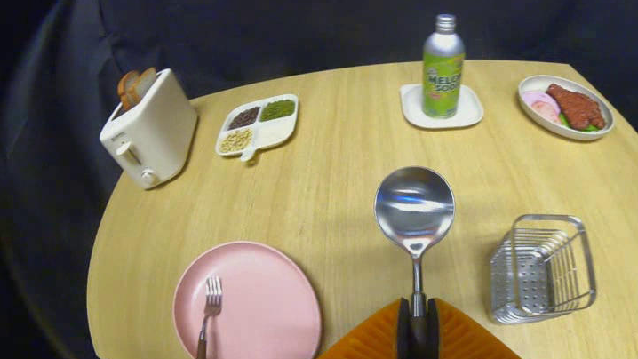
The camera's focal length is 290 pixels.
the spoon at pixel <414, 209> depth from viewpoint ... 15.0 centimetres
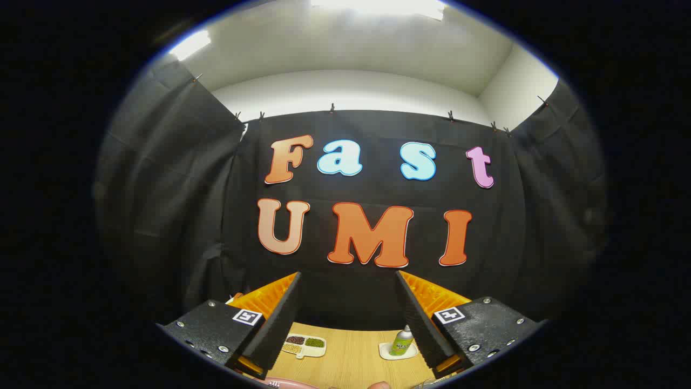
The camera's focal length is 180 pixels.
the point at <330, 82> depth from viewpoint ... 133.7 centimetres
